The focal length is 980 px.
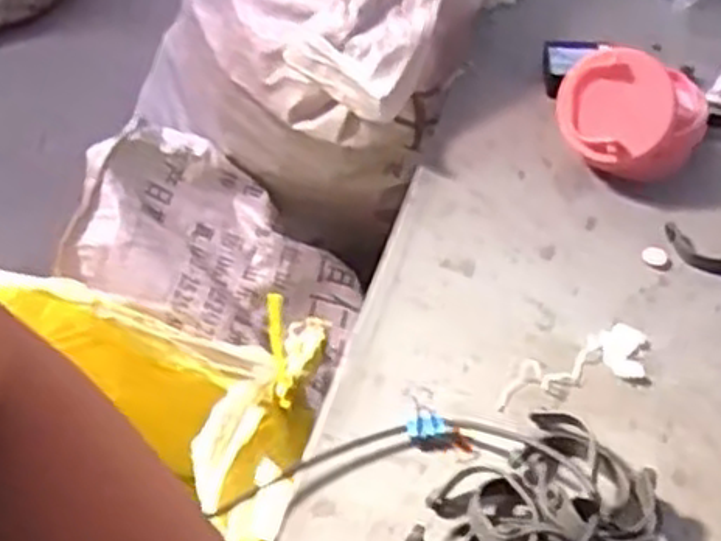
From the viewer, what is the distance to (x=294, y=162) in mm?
1170

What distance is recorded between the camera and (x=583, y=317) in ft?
2.406

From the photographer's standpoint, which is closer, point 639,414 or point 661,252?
point 639,414

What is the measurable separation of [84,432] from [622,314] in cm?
48.6

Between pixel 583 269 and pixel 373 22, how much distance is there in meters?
0.285

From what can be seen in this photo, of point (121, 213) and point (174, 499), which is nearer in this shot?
point (174, 499)

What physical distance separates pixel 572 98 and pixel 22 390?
595 mm

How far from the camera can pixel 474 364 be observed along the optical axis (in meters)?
0.705

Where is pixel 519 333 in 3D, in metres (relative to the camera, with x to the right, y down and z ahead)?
(0.120, 0.047, 0.729)

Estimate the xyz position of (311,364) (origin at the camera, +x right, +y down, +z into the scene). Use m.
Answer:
(-0.039, 0.077, 0.805)

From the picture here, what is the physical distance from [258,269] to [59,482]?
81.5 cm

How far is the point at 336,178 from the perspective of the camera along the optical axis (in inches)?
45.06

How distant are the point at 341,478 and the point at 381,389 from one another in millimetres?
76

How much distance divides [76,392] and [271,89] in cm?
69.7

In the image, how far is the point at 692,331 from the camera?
0.729 m

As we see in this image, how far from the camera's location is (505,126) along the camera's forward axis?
0.912 meters

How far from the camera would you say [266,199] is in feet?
4.003

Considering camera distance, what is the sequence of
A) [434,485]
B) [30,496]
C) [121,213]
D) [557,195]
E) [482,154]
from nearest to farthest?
[30,496]
[434,485]
[557,195]
[482,154]
[121,213]

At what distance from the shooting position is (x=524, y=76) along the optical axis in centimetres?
95.3

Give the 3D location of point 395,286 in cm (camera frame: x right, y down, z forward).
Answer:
(2.8, 1.3, 75.8)

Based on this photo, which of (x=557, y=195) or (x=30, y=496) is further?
(x=557, y=195)

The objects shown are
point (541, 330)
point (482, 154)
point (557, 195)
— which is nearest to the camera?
point (541, 330)

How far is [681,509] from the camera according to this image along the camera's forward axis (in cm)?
63.5
